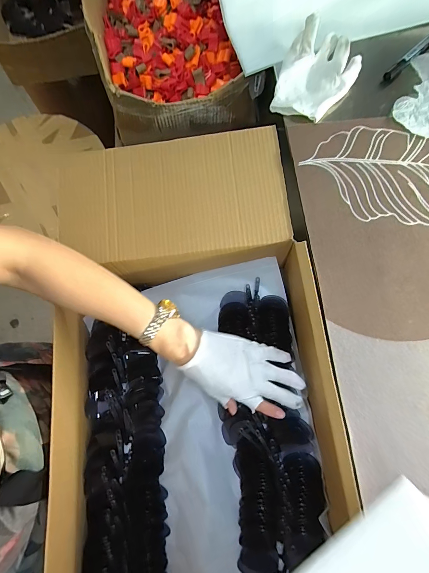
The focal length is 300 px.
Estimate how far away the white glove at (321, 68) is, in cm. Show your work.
Opposite edges: (333, 32), (285, 116)
Actual span ~ 14.6 cm
Span in the image = sqrt((333 - 285)**2 + (116 - 32)**2) = 97 px
Depth = focal length * actual span / span in the image = 300 * 14.6 / 97 = 45.2 cm
